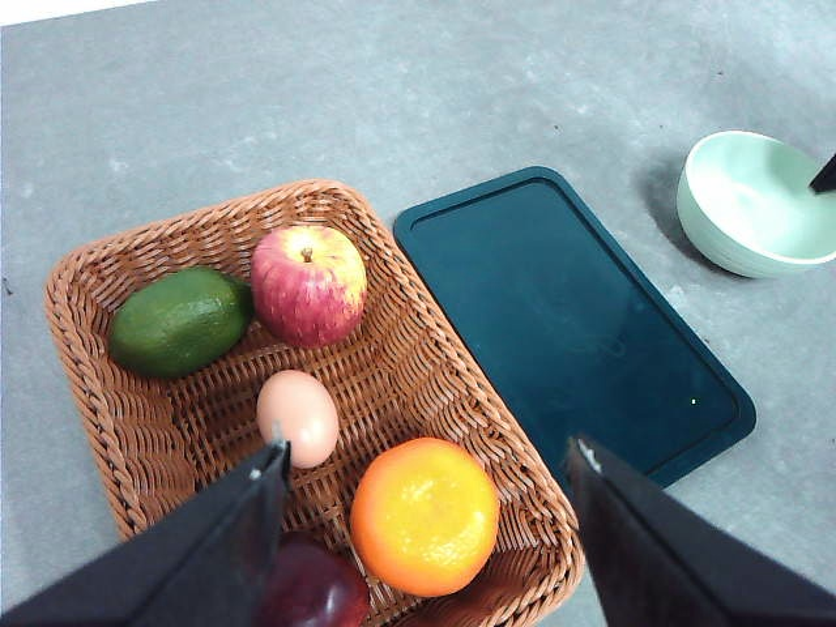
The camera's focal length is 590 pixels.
**Does a rightward nudge carry the bowl at (x=753, y=216) away from the centre or toward the centre of the image?
A. away from the centre
B. toward the centre**
A

**Quick one: tapping the avocado to move it nearer the red apple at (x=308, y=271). left or right side, as seen in the image?
A. right
B. left**
B

**Which way should the camera turn, right or left, for the avocado to leave the frame before whatever is at the centre of the current view does?
A. right
B. left**
A

